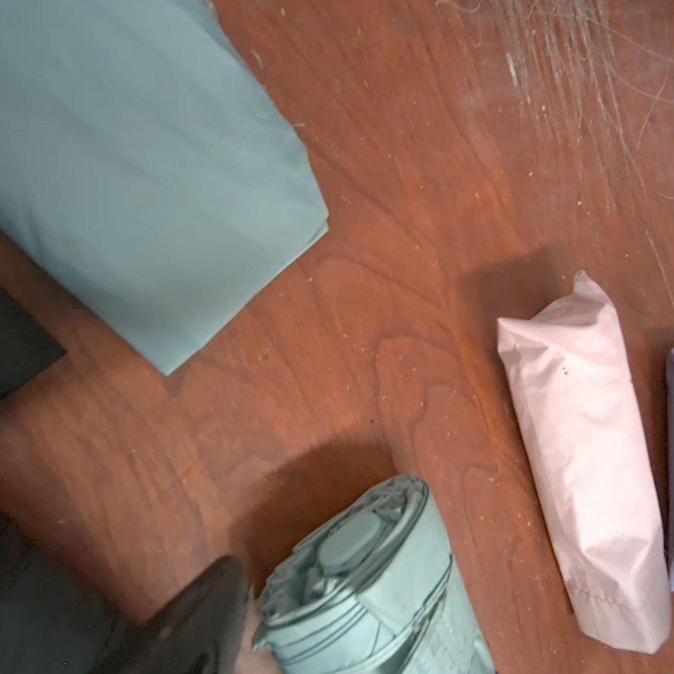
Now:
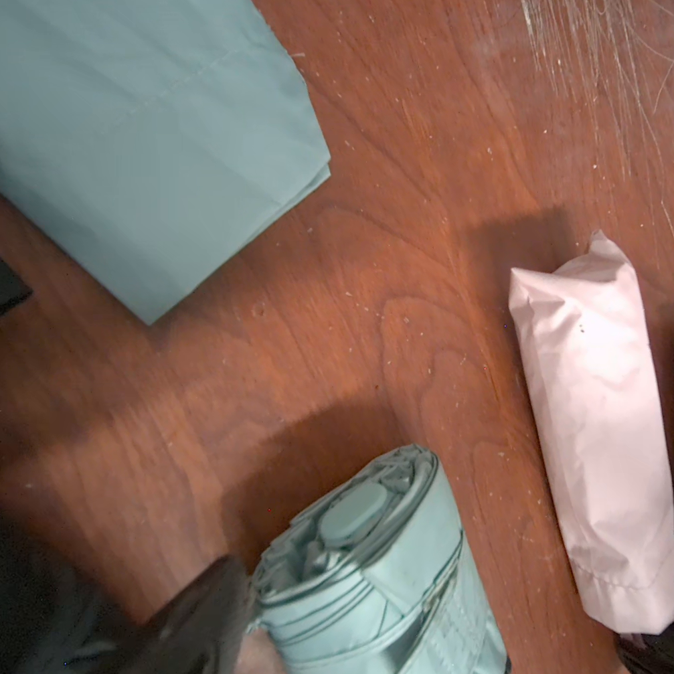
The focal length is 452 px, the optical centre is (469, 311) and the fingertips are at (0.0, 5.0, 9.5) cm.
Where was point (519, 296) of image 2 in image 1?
[506, 341]
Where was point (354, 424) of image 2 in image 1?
[351, 456]
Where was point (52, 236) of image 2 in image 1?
[84, 302]
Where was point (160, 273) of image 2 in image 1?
[177, 330]
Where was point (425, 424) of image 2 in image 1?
[418, 453]
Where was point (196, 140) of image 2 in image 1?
[208, 210]
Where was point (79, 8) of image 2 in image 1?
[109, 105]
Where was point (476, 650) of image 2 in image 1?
[464, 667]
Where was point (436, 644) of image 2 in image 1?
[426, 662]
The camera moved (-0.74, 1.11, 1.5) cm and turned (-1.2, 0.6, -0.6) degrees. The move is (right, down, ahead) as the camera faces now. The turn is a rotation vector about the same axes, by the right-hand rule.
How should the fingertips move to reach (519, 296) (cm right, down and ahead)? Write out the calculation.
In image 1: (506, 341)
Lens distortion: small, but non-square pixels can throw off triangulation
Estimated depth ~ 19.0 cm
Right of the camera = (x - centre x) * depth / focal length = (519 - 469) * 19.0 / 452 = 2.1 cm
Down from the camera = (y - centre y) * depth / focal length = (296 - 311) * 19.0 / 452 = -0.6 cm
From the fingertips = (right, down, depth) - fingertips = (2.1, -0.6, 19.0) - (0.0, 5.0, 9.5) = (2.1, -5.6, 9.5) cm
Between the fingers? no
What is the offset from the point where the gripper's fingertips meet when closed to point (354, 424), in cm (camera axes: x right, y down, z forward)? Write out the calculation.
In image 1: (351, 456)
Lens distortion: small, but non-square pixels can throw off triangulation
Estimated depth ~ 16.9 cm
Right of the camera ~ -4.3 cm
Down from the camera ~ 3.9 cm
From the fingertips = (right, down, depth) - fingertips = (-4.3, 3.9, 16.9) - (0.0, 5.0, 9.5) = (-4.3, -1.1, 7.4) cm
Between the fingers? no
